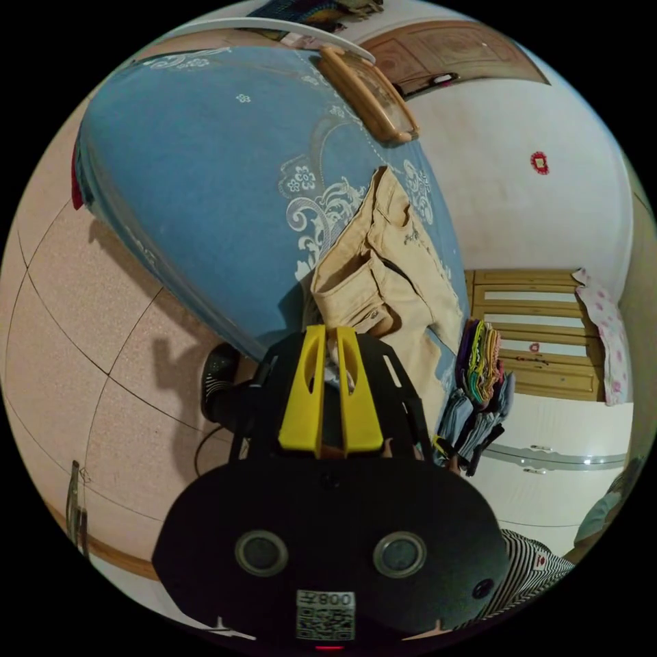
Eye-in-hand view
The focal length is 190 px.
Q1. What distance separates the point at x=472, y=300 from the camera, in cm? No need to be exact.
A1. 234 cm

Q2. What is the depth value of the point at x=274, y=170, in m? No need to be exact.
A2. 0.21 m

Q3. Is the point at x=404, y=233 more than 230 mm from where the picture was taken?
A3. yes

